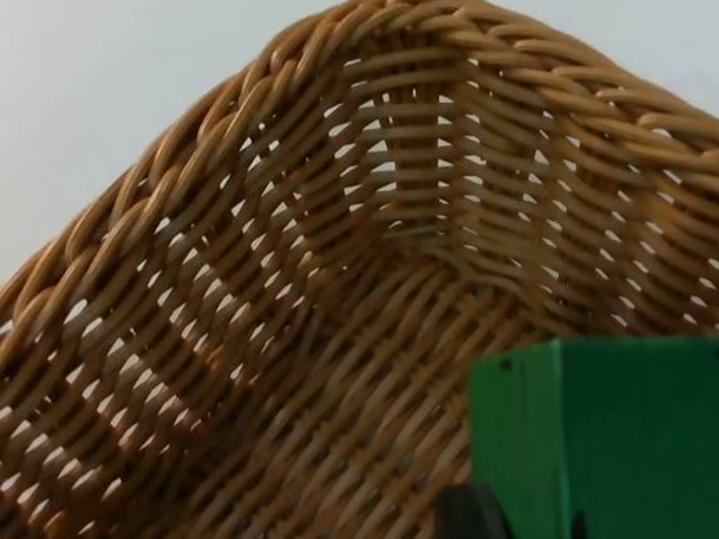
pixel (x=452, y=124) depth estimate (inches): 7.9
depth diff pixel (x=360, y=394) - the green cube located at (x=655, y=474) (inches): 4.8
pixel (x=385, y=528) or pixel (x=94, y=4) in front: pixel (x=385, y=528)
pixel (x=367, y=187) range from camera (inches): 8.3
pixel (x=183, y=507) camera range (inches): 7.8
measured depth of pixel (x=492, y=142) (inches): 7.8
est. distance pixel (x=492, y=142) to pixel (x=385, y=528) (inches): 3.6
